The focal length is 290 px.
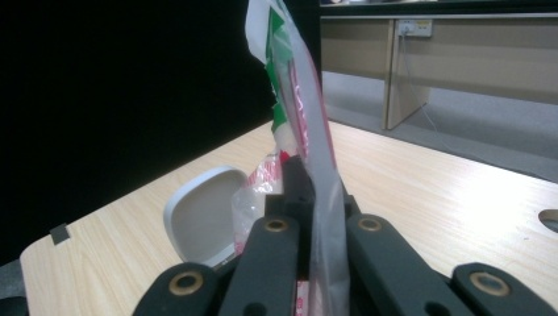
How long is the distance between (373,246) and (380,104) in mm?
2275

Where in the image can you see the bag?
[315, 163]

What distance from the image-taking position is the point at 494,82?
4.624ft

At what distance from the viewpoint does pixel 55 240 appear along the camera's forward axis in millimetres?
430

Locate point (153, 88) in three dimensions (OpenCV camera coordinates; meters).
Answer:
(-0.417, -0.230, 0.950)

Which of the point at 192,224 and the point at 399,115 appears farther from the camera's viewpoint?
the point at 399,115

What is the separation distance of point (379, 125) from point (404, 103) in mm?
216

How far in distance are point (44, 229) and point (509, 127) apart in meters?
2.420

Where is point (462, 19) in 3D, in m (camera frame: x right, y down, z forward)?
(0.880, -0.664, 1.359)

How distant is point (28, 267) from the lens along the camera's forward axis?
392mm

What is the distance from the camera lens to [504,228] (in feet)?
1.173

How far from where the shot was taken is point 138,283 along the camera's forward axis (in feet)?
1.147

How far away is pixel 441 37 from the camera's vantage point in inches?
57.50

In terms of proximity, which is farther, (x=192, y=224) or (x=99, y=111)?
(x=99, y=111)

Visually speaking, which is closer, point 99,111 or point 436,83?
point 99,111

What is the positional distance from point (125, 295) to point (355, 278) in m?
0.364

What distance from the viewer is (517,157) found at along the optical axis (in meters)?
1.529

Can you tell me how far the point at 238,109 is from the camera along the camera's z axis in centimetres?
116.0
